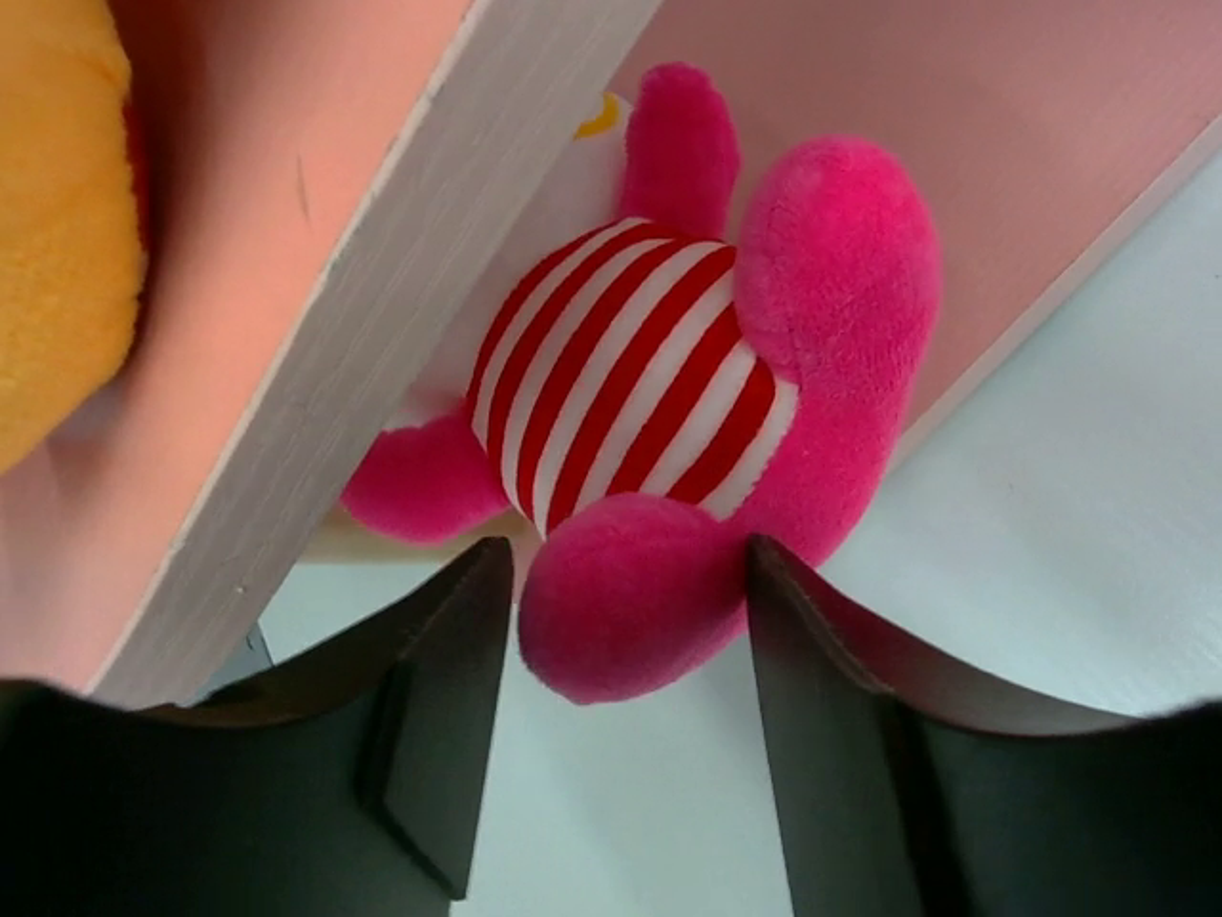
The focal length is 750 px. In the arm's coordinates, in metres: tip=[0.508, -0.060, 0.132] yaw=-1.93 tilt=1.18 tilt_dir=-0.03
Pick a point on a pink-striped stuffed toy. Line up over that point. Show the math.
Pink-striped stuffed toy: at (676, 392)
Where the gripper would land: (625, 555)
Gap right in the image ≈ 0.018 m
Gap up in the image ≈ 0.029 m
Image right, in the arm's axes = (cos(yaw), sin(yaw)) = (cos(-1.93), sin(-1.93)) = (-0.352, -0.936)
Image up, in the arm's axes = (-sin(yaw), cos(yaw)) = (0.936, -0.352)
Move = gap right * image right + gap up * image up = 0.018 * (-0.352, -0.936) + 0.029 * (0.936, -0.352) = (0.021, -0.027) m
New position = tip + move = (0.508, -0.060) + (0.021, -0.027) = (0.529, -0.087) m
Length of the move = sqrt(0.021^2 + (-0.027)^2) = 0.034 m
Already lined up (within 0.02 m)? 0.034 >= 0.02, so no
